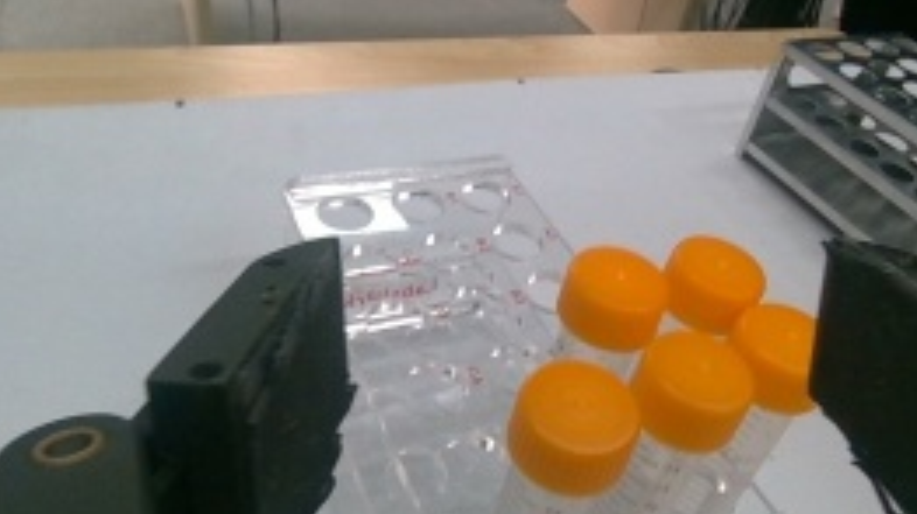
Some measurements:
Prompt: The orange cap located at (572,424): which way does the orange-capped tube located at (712,270) have to move to get there, right or left?
Response: Left

Prompt: Picture-wise, does getting the orange cap located at (572,424) to the orange-capped tube located at (712,270) require moving it down or up?
Response: Up

